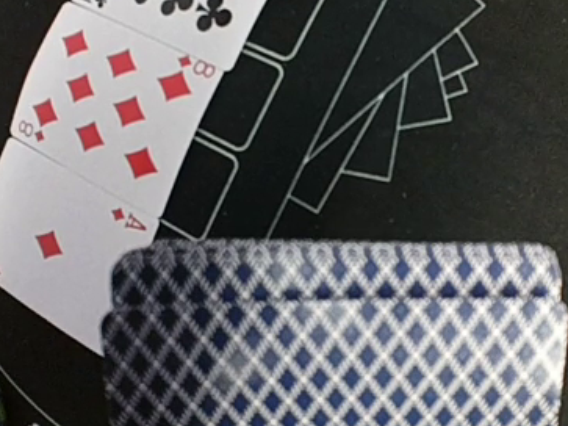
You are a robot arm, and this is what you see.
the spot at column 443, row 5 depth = 0.164 m
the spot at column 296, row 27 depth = 0.176 m
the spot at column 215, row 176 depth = 0.184 m
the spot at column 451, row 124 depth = 0.164 m
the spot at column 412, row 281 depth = 0.067 m
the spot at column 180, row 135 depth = 0.186 m
